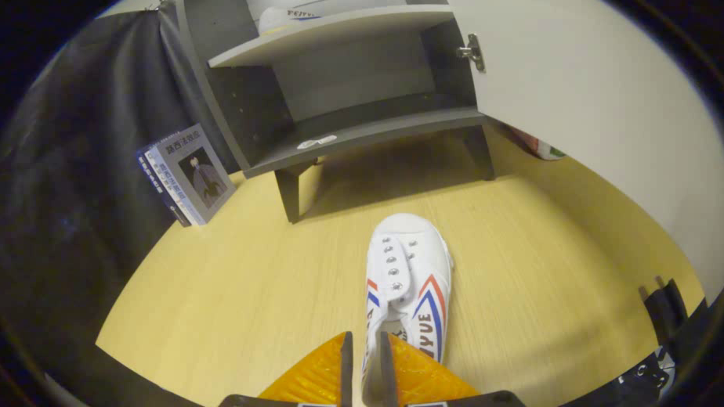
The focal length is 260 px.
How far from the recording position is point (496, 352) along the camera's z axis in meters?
0.14

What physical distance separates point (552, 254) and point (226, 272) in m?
0.39

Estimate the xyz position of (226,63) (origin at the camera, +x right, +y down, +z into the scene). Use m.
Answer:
(-0.173, -0.215, 0.247)

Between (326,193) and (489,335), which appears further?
(326,193)

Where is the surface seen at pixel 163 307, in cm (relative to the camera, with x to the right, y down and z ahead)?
(-29.5, 16.0, 26.0)

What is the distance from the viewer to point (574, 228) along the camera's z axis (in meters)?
0.22

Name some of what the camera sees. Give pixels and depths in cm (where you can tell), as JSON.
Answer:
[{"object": "shoe cabinet", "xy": [331, 61], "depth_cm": 40.9}, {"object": "white shoe", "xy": [407, 280]}]

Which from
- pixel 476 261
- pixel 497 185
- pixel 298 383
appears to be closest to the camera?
pixel 298 383

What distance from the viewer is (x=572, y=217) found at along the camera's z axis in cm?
23.1

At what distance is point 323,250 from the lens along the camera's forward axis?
29.2cm

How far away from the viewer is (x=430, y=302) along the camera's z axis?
155 millimetres

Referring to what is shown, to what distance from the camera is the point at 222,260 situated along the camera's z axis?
1.082ft

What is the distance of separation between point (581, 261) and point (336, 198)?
0.33 m

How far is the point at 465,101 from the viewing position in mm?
322

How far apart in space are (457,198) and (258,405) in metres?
0.32

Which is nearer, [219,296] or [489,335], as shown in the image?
[489,335]

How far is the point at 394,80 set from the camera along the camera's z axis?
438 mm

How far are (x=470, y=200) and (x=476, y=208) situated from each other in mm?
20
